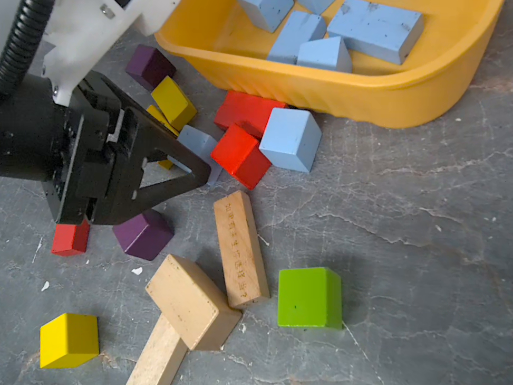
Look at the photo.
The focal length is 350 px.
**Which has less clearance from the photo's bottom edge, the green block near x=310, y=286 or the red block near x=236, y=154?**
the green block

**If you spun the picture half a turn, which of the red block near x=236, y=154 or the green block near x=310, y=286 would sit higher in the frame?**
the green block

